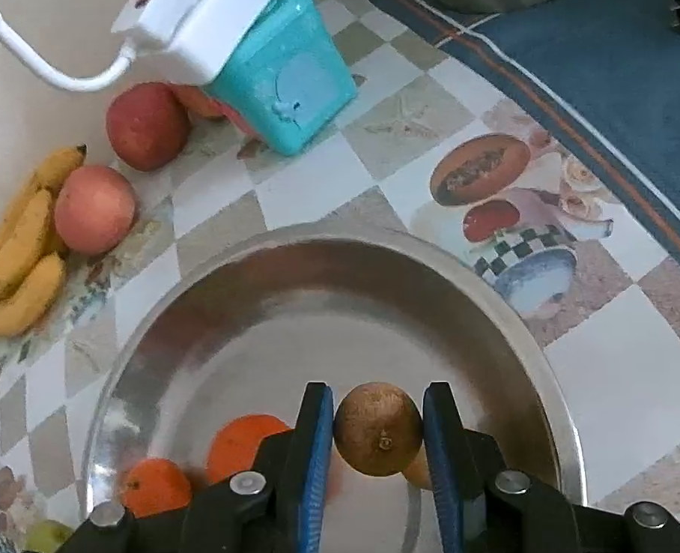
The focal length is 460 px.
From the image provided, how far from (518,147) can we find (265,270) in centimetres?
13.5

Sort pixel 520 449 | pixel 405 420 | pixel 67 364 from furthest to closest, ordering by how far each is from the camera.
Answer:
pixel 67 364 > pixel 520 449 > pixel 405 420

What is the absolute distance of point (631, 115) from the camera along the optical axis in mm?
184

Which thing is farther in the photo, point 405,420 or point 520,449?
point 520,449

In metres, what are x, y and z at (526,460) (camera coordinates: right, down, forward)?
(0.060, 0.060, 0.132)

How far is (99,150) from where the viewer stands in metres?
0.411

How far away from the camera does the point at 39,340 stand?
0.338m

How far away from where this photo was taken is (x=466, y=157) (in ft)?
0.715

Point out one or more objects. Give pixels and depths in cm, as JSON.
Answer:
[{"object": "small brown fruit", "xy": [379, 427], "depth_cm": 11.3}, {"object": "plate", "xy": [195, 303], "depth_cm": 22.2}]

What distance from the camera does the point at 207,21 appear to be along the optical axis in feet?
0.637

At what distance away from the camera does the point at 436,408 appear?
0.102m

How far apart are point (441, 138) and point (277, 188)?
0.102 m

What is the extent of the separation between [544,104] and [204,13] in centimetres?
17.8

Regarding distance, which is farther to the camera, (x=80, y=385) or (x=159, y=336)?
(x=80, y=385)

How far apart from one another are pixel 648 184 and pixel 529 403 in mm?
116

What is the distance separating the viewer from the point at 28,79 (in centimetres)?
33.6

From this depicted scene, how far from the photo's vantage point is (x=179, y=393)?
228 millimetres

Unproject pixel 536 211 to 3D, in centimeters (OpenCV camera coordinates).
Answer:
(8.5, -2.8, 18.6)
